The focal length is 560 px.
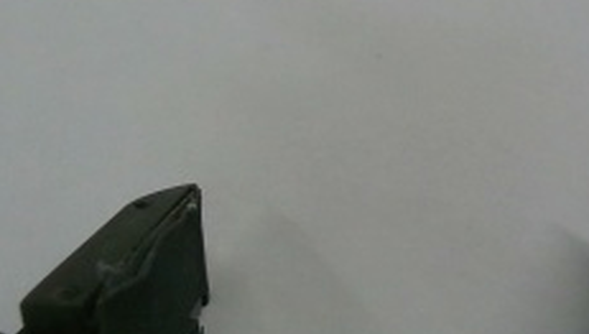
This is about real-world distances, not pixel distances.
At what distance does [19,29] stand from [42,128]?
1.26 inches

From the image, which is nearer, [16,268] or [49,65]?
[16,268]

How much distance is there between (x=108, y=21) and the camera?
144 millimetres

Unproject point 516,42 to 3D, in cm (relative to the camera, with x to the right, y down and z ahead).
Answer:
(5.5, -3.1, 13.1)

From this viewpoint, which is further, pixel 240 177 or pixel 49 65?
pixel 49 65

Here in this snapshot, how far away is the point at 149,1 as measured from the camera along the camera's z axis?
0.15m

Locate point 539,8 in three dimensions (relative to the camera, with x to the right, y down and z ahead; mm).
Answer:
(63, -41, 136)

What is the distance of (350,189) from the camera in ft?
0.38

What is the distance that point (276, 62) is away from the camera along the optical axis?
134 mm

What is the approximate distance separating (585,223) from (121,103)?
0.10 meters

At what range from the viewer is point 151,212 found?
3.17 inches

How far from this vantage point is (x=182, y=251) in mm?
82

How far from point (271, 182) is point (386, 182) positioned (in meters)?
0.02

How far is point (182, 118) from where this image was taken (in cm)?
12.8

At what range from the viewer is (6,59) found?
141 millimetres

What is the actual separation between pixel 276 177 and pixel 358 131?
0.02 m

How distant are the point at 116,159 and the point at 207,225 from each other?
27 mm

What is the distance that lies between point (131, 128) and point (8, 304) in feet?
0.14

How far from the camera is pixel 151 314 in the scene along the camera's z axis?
72 mm

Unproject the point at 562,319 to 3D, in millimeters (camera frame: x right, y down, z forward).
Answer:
(50, 29, 98)

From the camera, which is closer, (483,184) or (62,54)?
(483,184)
